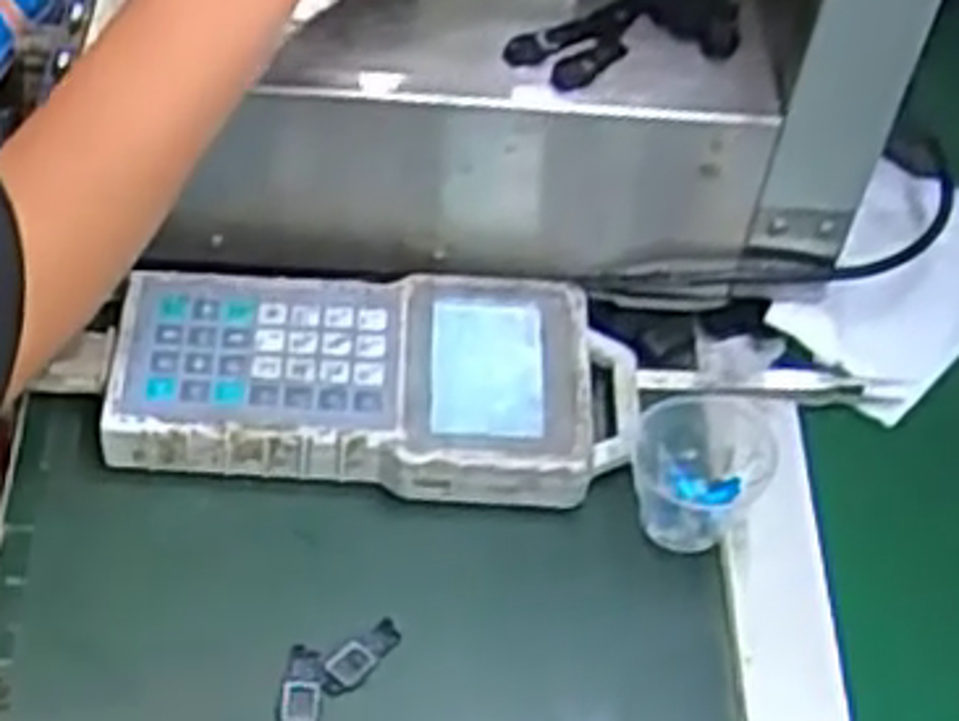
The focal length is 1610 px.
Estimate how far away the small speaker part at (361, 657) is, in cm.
63.3
